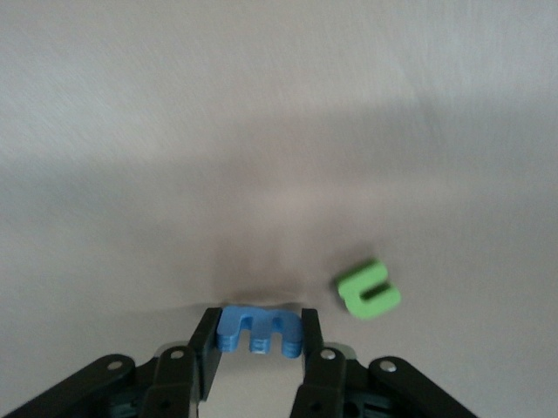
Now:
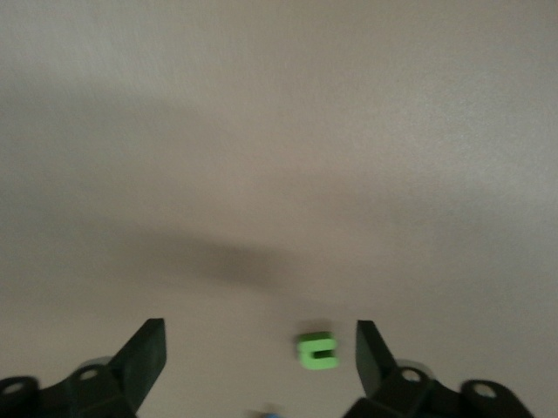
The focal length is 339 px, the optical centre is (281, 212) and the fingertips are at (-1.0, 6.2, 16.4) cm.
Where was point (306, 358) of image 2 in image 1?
[356, 305]
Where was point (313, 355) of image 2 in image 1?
[363, 298]
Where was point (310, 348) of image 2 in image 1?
[357, 289]
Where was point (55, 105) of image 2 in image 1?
out of view
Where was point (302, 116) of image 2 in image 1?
out of view
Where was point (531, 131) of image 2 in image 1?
out of view
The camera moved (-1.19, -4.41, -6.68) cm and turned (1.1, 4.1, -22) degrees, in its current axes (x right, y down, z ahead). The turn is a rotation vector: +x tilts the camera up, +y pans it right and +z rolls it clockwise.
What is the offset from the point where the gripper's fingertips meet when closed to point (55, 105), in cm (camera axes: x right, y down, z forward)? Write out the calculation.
Match in image 1: out of view, so can't triangulate
Estimated depth ~ 19.4 cm
Right of the camera ~ -13.1 cm
Down from the camera ~ -6.2 cm
Offset = (right, down, depth) - fingertips = (-13.1, -6.2, 19.4) - (-1.0, 6.2, 16.4) = (-12.1, -12.4, 3.0) cm
If I closed now, would that point be between the fingertips? no
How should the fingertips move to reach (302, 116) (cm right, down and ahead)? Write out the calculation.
Match in image 1: out of view, so can't triangulate
Estimated depth ~ 19.6 cm
Right of the camera = (x - centre x) * depth / focal length = (302 - 281) * 19.6 / 339 = 1.2 cm
Down from the camera = (y - centre y) * depth / focal length = (116 - 212) * 19.6 / 339 = -5.6 cm
Offset = (right, down, depth) - fingertips = (1.2, -5.6, 19.6) - (-1.0, 6.2, 16.4) = (2.2, -11.8, 3.2) cm
If I closed now, would that point be between the fingertips? no
